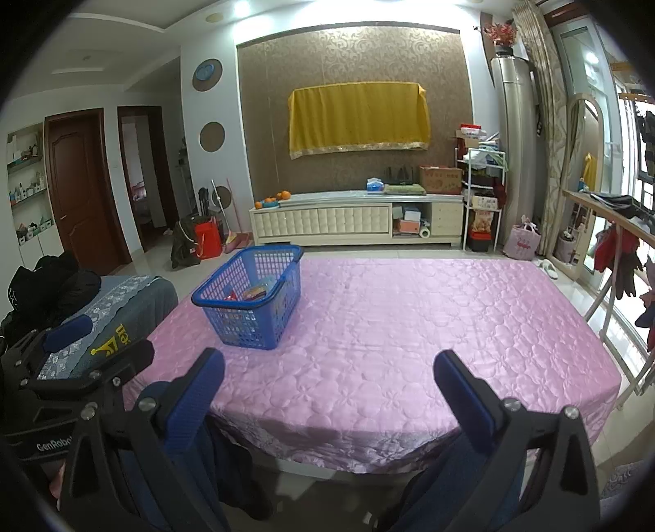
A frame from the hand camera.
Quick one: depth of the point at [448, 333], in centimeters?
approximately 46.6 centimeters
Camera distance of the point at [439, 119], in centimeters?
approximately 168.6 centimeters
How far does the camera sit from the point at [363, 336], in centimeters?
approximately 49.3 centimeters
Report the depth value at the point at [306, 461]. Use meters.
approximately 0.366 meters
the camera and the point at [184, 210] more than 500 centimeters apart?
no
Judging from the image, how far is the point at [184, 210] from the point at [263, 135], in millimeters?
approximately 2079 millimeters
